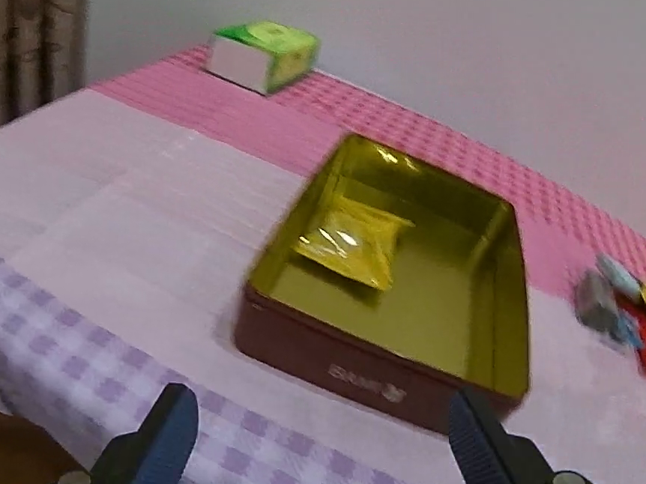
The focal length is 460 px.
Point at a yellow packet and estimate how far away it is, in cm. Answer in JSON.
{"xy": [347, 246], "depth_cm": 34.2}
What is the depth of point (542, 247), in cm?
46.9
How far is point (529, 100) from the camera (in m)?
0.580
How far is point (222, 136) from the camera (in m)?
0.447
